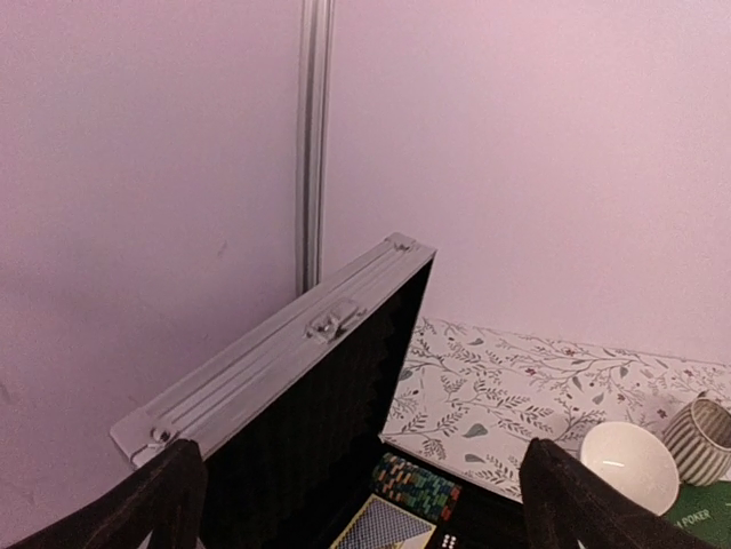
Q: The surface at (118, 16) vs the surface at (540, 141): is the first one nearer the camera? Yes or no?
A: yes
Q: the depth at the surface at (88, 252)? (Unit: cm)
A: approximately 20.1 centimeters
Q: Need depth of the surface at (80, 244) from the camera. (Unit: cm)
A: approximately 19.4 centimeters
